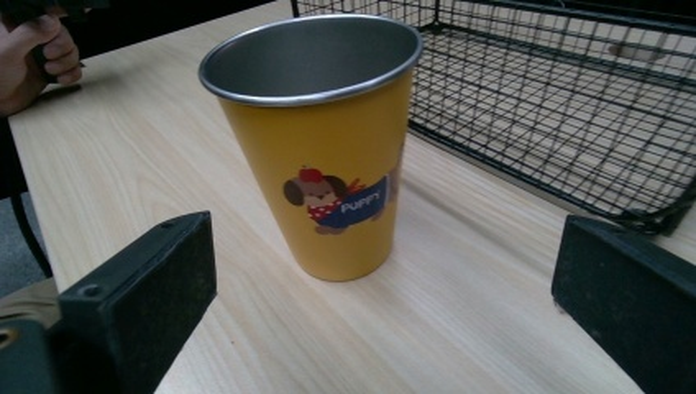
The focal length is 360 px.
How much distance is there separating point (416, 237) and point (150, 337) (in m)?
0.166

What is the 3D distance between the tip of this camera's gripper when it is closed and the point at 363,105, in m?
0.037

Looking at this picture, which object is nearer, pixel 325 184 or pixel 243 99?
pixel 243 99

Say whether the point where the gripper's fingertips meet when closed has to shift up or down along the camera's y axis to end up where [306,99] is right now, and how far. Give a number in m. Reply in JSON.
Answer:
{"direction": "up", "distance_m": 0.036}

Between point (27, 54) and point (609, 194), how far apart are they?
0.538 m

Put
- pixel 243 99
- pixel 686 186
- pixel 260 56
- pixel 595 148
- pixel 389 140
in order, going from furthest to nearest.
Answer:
pixel 595 148 → pixel 686 186 → pixel 260 56 → pixel 389 140 → pixel 243 99

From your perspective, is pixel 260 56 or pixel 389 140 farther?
pixel 260 56

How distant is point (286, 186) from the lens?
14.1cm

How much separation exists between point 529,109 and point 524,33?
17.7 centimetres

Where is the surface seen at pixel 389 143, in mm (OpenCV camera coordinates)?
(16, -20, 138)

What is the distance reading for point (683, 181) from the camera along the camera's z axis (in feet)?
0.721

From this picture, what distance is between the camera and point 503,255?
195 mm

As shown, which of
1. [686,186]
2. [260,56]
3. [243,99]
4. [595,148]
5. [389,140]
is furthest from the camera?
[595,148]

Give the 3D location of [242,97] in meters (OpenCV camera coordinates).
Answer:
(-0.033, -0.031, 0.112)

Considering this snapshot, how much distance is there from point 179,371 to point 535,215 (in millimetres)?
209

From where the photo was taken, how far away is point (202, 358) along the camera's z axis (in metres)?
0.167

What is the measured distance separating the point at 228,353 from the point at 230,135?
200 mm

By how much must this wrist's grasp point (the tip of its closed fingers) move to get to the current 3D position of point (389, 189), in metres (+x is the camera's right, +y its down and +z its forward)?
(0.010, -0.010, 0.046)

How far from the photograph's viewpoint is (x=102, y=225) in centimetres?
24.0

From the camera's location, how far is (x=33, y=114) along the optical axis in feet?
1.252

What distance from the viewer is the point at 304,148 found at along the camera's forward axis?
12.4cm

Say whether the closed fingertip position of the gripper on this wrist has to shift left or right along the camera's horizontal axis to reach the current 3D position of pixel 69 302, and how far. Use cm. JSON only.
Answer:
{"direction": "left", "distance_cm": 4.9}

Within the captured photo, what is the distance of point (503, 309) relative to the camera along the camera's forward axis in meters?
0.172

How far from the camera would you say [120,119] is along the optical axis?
0.355 meters

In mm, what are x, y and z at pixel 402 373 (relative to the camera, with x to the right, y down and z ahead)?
(24, 77, 154)

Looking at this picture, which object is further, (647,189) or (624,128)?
(624,128)

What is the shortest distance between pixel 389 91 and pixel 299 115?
32mm
